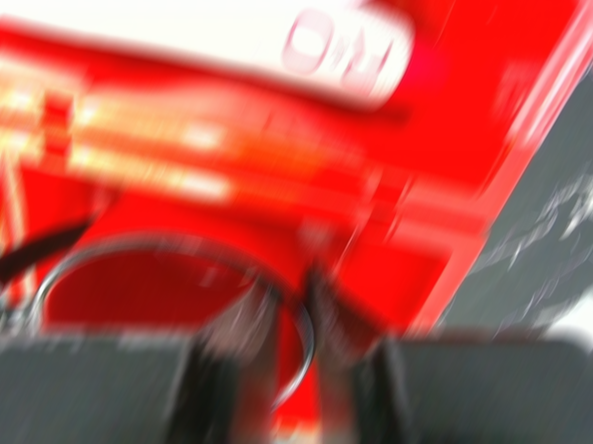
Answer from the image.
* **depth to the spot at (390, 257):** 15.3 cm
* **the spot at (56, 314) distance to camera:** 12.0 cm
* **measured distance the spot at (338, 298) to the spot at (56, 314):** 9.5 cm
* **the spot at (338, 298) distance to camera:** 10.4 cm
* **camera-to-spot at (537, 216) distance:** 19.8 cm
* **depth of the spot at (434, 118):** 13.9 cm
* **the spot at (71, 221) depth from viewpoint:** 17.0 cm
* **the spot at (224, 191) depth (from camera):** 9.9 cm
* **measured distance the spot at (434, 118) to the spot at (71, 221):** 16.7 cm
